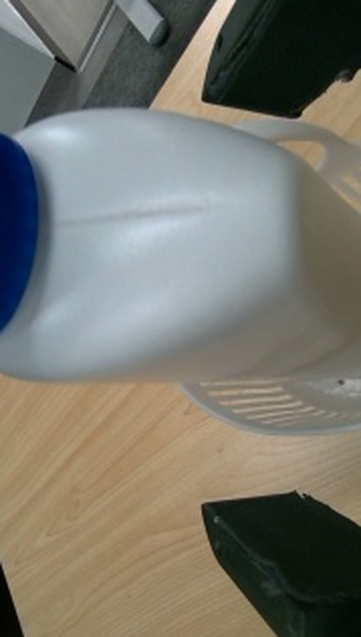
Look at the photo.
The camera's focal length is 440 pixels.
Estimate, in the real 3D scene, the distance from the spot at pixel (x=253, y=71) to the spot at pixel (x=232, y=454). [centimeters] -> ~24.6 centimeters
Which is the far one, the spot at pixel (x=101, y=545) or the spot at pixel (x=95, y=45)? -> The spot at pixel (x=95, y=45) sits farther back.
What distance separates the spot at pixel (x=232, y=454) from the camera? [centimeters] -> Maybe 28.6 centimeters.
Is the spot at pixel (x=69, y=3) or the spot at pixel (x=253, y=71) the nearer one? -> I'd say the spot at pixel (x=253, y=71).
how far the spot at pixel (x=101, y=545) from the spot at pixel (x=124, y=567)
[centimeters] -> Somewhere around 3.0 centimeters.
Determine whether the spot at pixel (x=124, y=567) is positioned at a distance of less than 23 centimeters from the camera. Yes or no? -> No
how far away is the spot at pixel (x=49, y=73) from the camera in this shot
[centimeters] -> Roughly 137.1 centimeters.
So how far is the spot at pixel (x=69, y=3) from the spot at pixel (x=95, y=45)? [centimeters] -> Around 20.2 centimeters, point to point.
